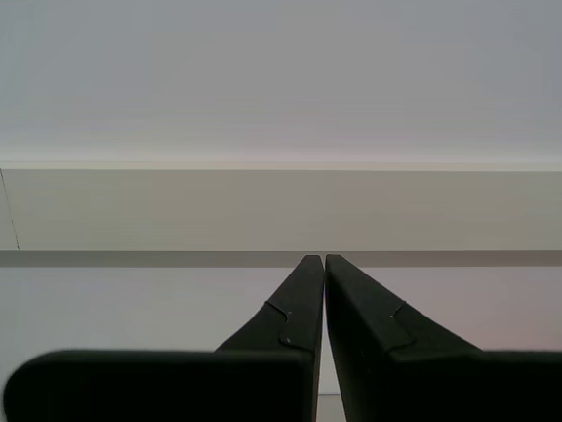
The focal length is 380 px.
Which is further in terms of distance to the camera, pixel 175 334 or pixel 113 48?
pixel 175 334

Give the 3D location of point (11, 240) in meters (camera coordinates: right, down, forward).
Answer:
(-0.368, 0.040, 0.520)

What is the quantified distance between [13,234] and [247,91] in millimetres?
372

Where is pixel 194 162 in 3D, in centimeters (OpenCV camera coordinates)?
(-11.8, -6.6, 52.4)

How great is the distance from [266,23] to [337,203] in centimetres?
24.7

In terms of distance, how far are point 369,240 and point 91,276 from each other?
1.350 feet

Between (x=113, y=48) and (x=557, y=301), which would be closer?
(x=113, y=48)

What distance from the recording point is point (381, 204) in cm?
51.8

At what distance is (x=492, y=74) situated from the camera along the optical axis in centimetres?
50.3

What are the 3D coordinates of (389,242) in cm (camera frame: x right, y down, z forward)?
(15.4, 4.5, 53.7)

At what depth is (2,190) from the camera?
0.496 m

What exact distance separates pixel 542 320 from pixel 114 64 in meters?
0.744

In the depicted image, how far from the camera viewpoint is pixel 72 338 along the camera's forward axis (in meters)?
0.605

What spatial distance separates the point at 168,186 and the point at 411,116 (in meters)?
0.342

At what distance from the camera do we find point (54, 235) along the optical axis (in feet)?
1.695

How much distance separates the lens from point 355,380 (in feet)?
0.245

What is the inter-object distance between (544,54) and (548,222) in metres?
0.231

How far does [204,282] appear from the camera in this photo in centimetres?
58.0

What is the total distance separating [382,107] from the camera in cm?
51.6

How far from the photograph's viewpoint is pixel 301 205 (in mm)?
514
